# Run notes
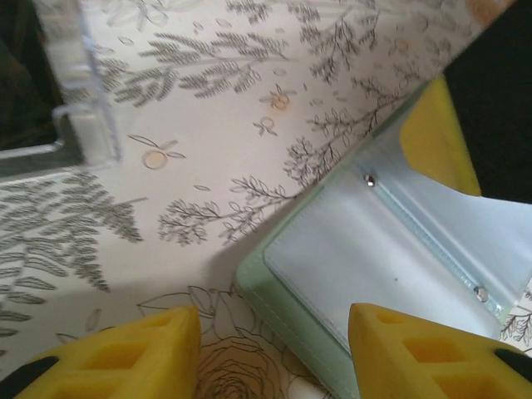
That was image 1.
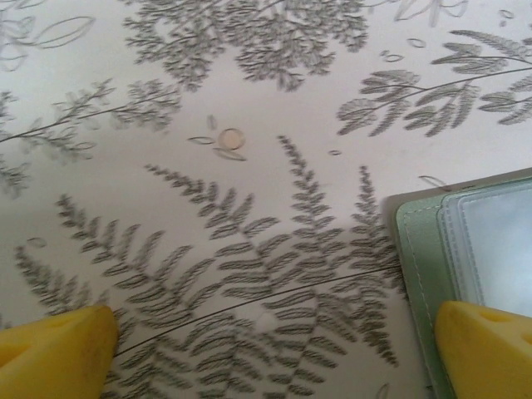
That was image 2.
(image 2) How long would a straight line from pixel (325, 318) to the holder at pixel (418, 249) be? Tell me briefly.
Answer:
The distance is about 1.4 inches.
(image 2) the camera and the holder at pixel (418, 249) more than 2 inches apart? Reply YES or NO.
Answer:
YES.
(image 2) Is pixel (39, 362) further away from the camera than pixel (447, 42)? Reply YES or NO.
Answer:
NO.
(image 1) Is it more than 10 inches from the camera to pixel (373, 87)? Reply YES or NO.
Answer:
NO.
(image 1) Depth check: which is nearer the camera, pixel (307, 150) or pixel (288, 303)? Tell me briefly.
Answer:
pixel (288, 303)
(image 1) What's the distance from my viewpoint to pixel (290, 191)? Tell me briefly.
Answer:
Close to 5.5 inches.
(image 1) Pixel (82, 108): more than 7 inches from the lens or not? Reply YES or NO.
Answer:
NO.
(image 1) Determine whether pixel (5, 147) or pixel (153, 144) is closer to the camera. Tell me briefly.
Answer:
Pixel (5, 147) is nearer the lens.
